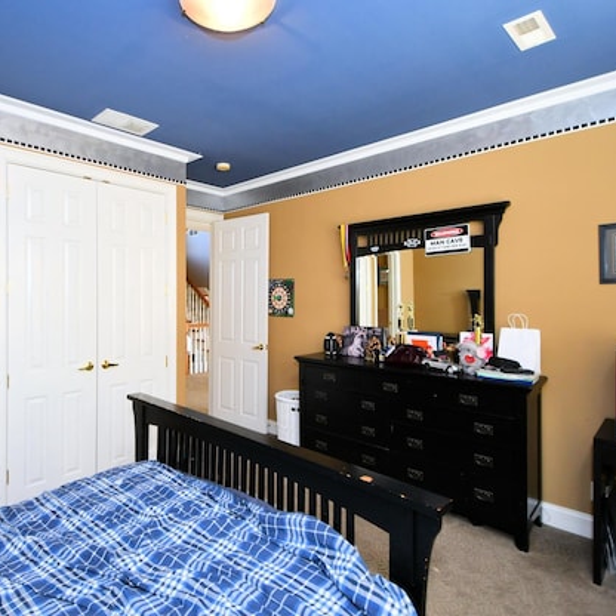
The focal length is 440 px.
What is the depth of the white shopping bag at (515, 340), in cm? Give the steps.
Edges: (523, 313), (523, 369)
Actual size ≈ 35.8 cm
Size in pixels = 369 − 313 = 56 px
Distance = focal length × actual size ÷ size in pixels = 440 × 35.8 ÷ 56 = 281.3 cm
